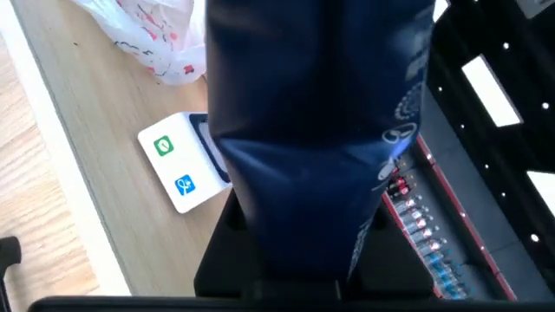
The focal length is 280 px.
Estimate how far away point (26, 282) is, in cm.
22.1
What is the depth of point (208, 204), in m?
0.363
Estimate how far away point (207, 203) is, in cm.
36.2
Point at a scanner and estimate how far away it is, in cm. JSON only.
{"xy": [187, 169], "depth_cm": 28.9}
